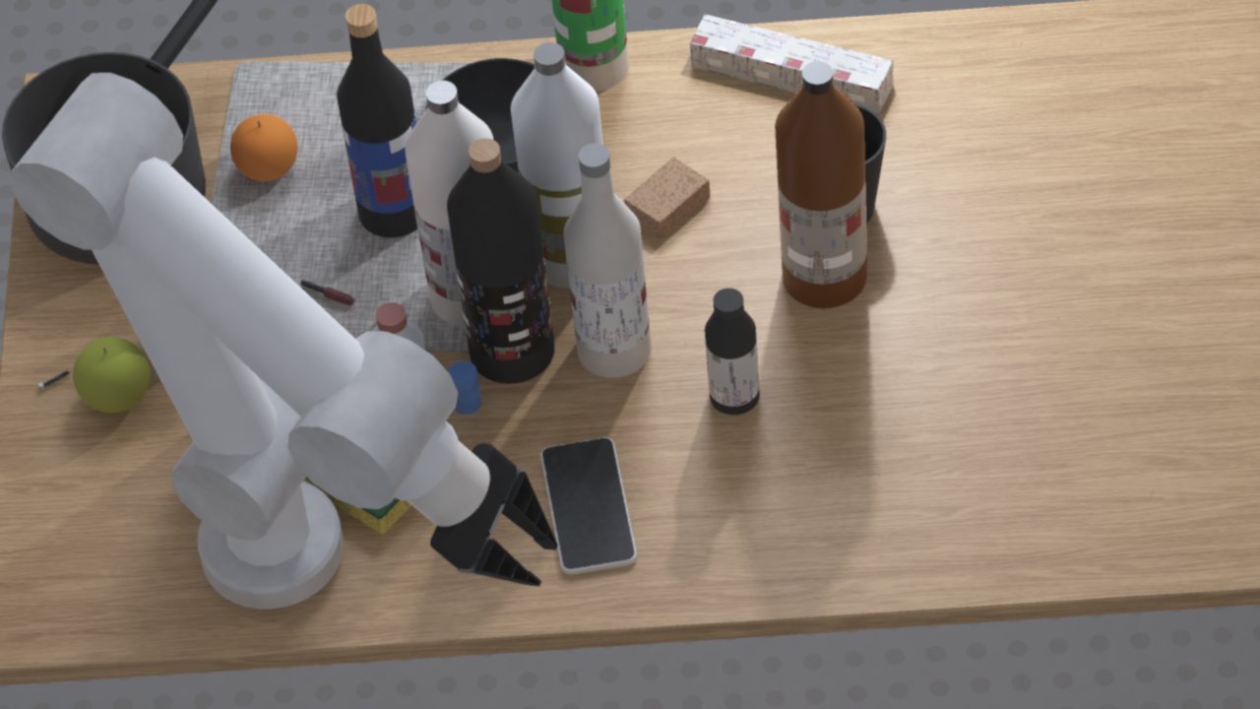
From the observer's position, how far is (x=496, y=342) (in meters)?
3.849

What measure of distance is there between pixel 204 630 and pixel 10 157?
579mm

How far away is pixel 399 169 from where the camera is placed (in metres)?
3.952

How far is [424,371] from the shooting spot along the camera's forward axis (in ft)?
11.059

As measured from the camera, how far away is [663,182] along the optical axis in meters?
4.020

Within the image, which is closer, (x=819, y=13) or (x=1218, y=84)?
(x=1218, y=84)

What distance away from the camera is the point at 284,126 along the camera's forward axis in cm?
406.0

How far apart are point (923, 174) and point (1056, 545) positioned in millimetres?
493

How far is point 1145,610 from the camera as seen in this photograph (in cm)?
371.3

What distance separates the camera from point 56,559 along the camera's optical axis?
12.480 feet

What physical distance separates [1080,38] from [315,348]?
1147mm

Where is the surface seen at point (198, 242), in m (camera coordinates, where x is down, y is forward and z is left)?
(-0.098, 3.356, 0.377)

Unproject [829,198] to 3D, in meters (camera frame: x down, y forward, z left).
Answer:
(-0.154, 3.803, -0.197)

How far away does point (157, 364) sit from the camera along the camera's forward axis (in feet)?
11.605

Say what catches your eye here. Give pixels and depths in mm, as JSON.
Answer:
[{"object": "box", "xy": [668, 197], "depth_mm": 4007}]

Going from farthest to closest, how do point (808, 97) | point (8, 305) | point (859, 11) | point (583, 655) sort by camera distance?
1. point (859, 11)
2. point (583, 655)
3. point (8, 305)
4. point (808, 97)

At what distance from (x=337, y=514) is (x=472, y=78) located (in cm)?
57.5

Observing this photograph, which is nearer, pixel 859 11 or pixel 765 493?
pixel 765 493
